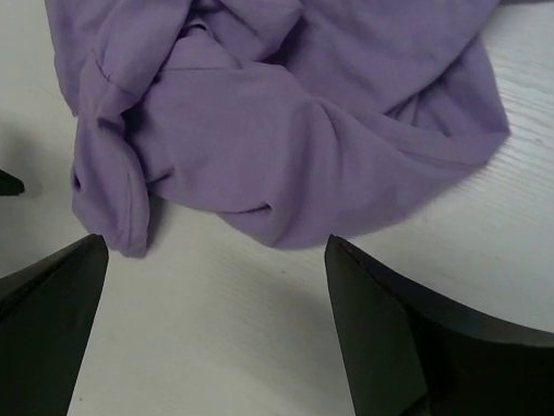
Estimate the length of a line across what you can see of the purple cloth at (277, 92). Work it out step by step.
Real size ≈ 28.4 cm
Endpoints: (62, 92), (496, 92)
Size in the image = 496 − 62 = 434 px
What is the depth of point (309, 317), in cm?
27.1
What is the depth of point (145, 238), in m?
0.302
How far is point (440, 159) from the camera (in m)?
0.208
